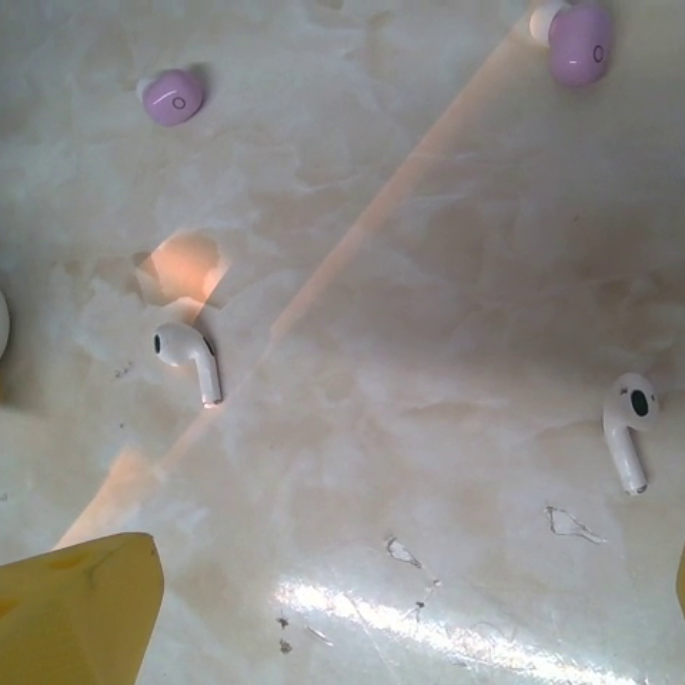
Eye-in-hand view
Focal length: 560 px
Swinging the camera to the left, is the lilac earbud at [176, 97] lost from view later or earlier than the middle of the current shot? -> later
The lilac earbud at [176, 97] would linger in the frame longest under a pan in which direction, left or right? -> left
